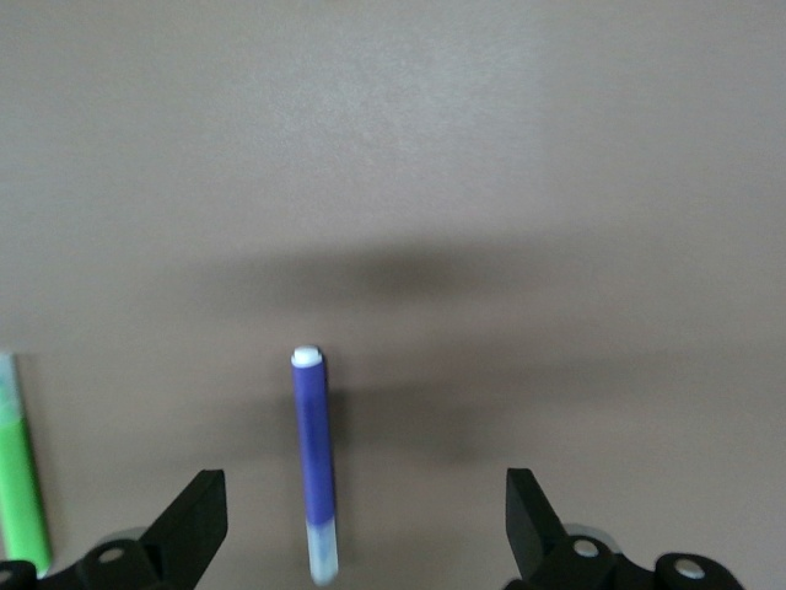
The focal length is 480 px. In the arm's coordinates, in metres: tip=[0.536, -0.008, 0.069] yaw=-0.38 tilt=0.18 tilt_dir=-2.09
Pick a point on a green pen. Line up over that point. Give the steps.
Green pen: at (22, 472)
Spot straight below the gripper: (380, 381)
Gap right in the image ≈ -0.190 m
Gap up in the image ≈ -0.047 m
Image right, in the arm's axes = (cos(yaw), sin(yaw)) = (cos(-0.38), sin(-0.38)) = (0.929, -0.371)
Image up, in the arm's axes = (-sin(yaw), cos(yaw)) = (0.371, 0.929)
Move = gap right × image right + gap up × image up = -0.190 × (0.929, -0.371) + (-0.047) × (0.371, 0.929) = (-0.194, 0.027) m
Goal = tip + move = (0.536, -0.008) + (-0.194, 0.027) = (0.342, 0.019) m
Distance to move = √((-0.194)² + 0.027²) = 0.196 m
Lined up to begin with (within 0.02 m)? 0.196 ≥ 0.02, so no
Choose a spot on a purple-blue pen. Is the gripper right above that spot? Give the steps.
Purple-blue pen: at (316, 472)
Spot straight below the gripper: (380, 381)
Gap right in the image ≈ -0.034 m
Gap up in the image ≈ -0.046 m
Image right, in the arm's axes = (cos(yaw), sin(yaw)) = (cos(-0.38), sin(-0.38)) = (0.929, -0.371)
Image up, in the arm's axes = (-sin(yaw), cos(yaw)) = (0.371, 0.929)
Move = gap right × image right + gap up × image up = -0.034 × (0.929, -0.371) + (-0.046) × (0.371, 0.929) = (-0.049, -0.030) m
Goal = tip + move = (0.536, -0.008) + (-0.049, -0.030) = (0.487, -0.038) m
Distance to move = √((-0.049)² + (-0.030)²) = 0.057 m
Lined up (within 0.02 m)? 0.057 ≥ 0.02, so no
